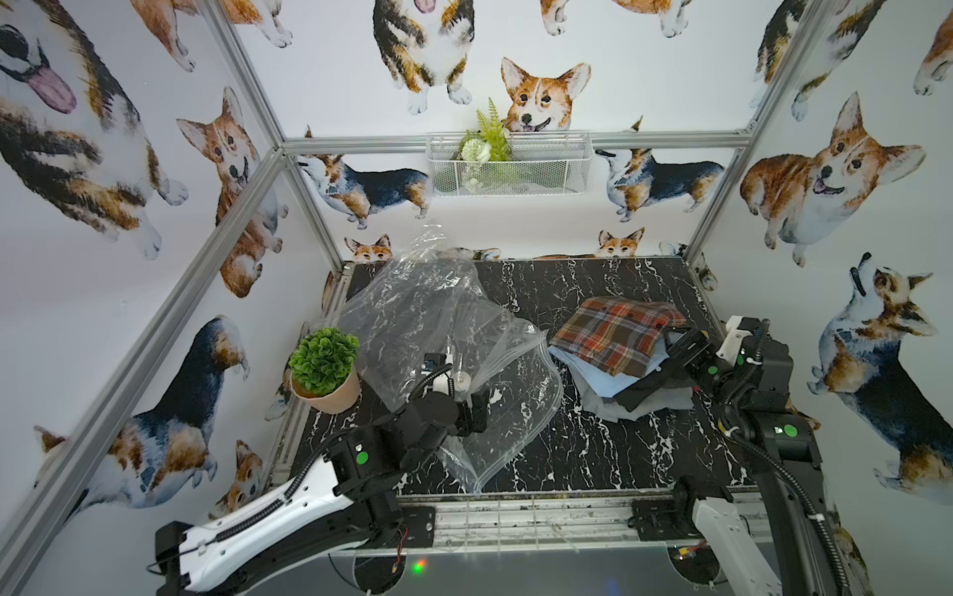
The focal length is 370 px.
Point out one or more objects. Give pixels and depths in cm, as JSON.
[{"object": "artificial fern with white flower", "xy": [490, 143], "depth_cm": 83.3}, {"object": "green plant in beige pot", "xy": [324, 376], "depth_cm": 82.5}, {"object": "aluminium frame post", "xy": [799, 36], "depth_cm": 78.5}]
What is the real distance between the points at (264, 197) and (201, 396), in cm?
43.7
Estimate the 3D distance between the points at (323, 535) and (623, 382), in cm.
64.0
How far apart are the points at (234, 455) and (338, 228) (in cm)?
66.5
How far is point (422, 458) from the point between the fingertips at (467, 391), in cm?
20.0
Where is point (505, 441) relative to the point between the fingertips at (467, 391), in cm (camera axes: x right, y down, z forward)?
7.5, 15.6, 14.3
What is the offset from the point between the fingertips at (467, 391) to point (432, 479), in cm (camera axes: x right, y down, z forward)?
-8.6, 21.8, 9.3
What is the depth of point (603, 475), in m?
0.819
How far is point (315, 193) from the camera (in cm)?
106.8
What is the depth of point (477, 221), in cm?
114.2
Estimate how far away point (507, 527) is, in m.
0.760
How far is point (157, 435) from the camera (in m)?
0.588
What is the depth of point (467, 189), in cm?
92.0
